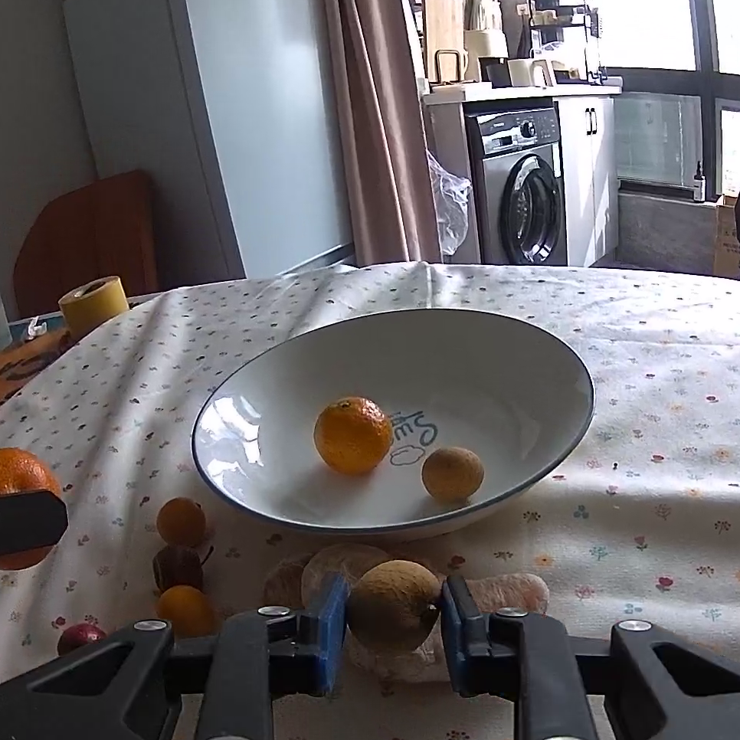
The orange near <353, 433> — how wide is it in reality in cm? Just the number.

3.8

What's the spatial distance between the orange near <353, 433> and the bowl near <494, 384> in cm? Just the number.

9.4

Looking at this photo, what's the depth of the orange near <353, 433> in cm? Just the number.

27.5

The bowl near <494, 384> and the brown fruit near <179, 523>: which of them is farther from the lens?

bowl

